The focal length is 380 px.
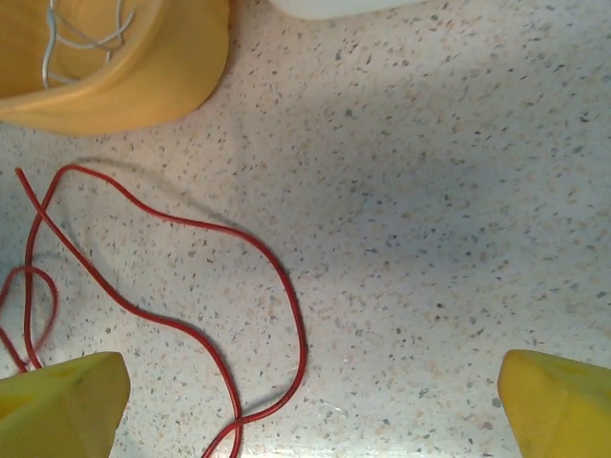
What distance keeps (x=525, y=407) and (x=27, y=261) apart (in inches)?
10.93

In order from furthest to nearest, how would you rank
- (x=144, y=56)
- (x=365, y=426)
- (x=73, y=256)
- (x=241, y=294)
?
(x=73, y=256) → (x=241, y=294) → (x=365, y=426) → (x=144, y=56)

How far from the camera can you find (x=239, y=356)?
189 millimetres

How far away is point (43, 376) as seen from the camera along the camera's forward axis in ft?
0.253

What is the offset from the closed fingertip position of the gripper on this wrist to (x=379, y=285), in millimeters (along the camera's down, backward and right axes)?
(-10, -78, 32)

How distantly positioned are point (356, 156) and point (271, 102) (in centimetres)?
5.6

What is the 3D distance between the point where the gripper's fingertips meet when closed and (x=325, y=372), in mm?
88

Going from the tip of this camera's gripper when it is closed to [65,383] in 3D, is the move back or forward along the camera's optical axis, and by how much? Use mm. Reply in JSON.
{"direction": "back", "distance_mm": 19}

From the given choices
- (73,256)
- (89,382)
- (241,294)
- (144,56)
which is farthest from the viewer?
(73,256)

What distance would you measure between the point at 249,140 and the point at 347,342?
4.49 inches

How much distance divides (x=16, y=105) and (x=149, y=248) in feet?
0.295

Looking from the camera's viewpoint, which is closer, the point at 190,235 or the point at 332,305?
the point at 332,305

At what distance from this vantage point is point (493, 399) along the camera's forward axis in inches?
6.00

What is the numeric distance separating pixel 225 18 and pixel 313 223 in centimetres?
11.7

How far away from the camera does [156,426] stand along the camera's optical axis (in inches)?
7.86

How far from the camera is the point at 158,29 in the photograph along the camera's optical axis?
141mm

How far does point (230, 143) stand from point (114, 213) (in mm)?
85

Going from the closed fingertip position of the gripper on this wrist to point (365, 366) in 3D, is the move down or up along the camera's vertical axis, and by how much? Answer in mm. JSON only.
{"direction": "down", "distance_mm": 26}

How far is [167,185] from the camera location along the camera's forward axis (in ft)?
0.697

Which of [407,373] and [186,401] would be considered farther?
[186,401]

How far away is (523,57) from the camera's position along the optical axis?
161mm

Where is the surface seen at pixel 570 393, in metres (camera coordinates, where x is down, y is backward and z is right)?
(0.030, -0.070, 0.050)

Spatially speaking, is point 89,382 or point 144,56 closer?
point 89,382

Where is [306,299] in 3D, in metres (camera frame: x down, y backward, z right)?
(0.032, -0.181, 0.000)

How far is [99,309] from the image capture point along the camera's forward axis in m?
0.219

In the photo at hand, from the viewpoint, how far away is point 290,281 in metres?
0.184

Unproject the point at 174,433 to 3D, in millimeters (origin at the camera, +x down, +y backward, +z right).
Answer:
(106, -196, -70)
